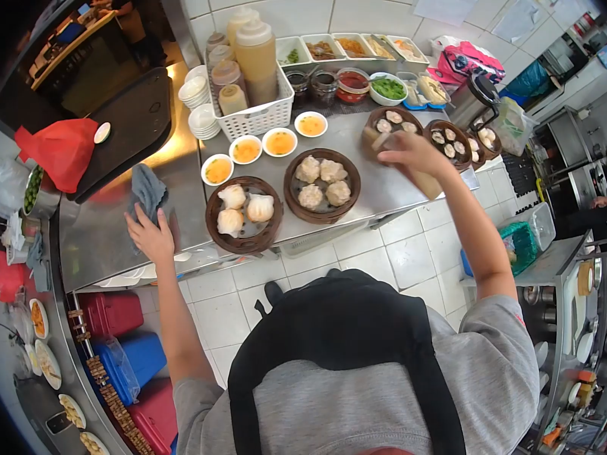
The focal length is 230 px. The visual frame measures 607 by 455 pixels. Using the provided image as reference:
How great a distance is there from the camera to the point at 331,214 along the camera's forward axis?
0.421m

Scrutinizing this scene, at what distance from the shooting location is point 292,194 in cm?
42.3

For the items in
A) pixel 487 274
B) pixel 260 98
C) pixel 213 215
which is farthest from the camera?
pixel 260 98

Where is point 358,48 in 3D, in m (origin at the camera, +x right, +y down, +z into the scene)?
(0.142, -0.509, 0.503)

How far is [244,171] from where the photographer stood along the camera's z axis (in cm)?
49.9

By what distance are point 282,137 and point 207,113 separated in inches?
7.64

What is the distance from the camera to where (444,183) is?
31.6cm

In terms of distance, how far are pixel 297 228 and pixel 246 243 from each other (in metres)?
0.860

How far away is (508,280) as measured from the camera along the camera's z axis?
0.258 metres

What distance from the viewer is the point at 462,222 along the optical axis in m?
0.309

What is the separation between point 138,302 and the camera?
1.170 m

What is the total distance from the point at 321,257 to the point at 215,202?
3.043ft

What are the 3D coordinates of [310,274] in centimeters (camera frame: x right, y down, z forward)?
(4.0, 26.0, 128.3)

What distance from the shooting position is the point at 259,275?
125.8cm

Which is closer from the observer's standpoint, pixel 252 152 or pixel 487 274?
pixel 487 274

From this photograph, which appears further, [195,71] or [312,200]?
[195,71]

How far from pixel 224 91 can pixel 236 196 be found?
0.203 meters

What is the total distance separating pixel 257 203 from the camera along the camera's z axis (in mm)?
413

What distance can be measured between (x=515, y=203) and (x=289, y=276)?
2.008m

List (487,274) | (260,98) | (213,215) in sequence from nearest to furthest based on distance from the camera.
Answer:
(487,274) < (213,215) < (260,98)

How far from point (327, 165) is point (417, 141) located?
17.2 cm

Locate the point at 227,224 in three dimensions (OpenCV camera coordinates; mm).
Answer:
(-136, -5, 402)

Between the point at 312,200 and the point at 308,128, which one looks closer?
the point at 312,200
